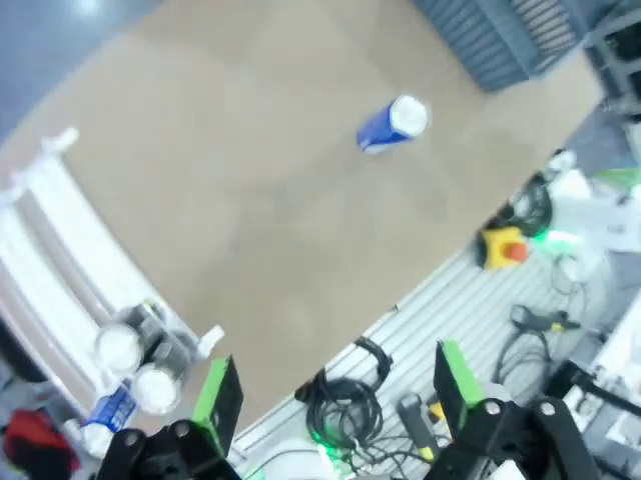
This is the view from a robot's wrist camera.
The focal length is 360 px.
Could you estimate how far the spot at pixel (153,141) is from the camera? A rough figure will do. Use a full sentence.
The spot at pixel (153,141) appears at a camera distance of 437 mm.
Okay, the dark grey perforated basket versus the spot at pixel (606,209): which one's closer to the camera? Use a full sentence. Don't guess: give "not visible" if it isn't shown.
Of the dark grey perforated basket and the spot at pixel (606,209), the lower depth value goes to the dark grey perforated basket.
